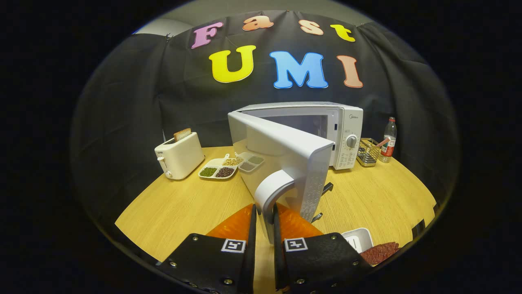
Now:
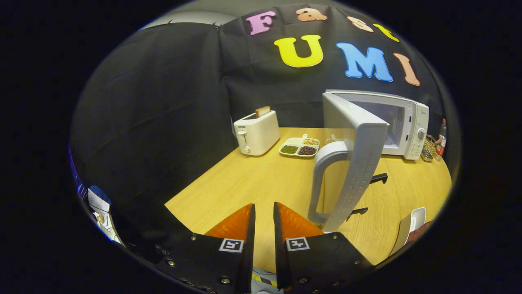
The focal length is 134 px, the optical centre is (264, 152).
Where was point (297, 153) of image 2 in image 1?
[214, 176]
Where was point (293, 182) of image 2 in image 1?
[205, 206]
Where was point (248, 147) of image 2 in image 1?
[169, 172]
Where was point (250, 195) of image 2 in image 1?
[169, 219]
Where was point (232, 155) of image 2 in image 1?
[160, 179]
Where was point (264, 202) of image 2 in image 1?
[180, 226]
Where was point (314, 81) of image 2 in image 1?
[241, 96]
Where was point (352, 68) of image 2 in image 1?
[282, 79]
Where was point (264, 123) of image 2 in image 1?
[182, 146]
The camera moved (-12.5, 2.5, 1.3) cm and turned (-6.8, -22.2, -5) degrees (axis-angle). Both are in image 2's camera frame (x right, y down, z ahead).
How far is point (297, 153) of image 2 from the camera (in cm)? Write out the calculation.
Match in image 1: (214, 176)
Lens distortion: too large to triangulate
Depth by eye ≈ 49.6 cm
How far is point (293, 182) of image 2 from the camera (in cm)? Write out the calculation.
Match in image 1: (205, 206)
Lens distortion: too large to triangulate
Depth by eye ≈ 37.7 cm
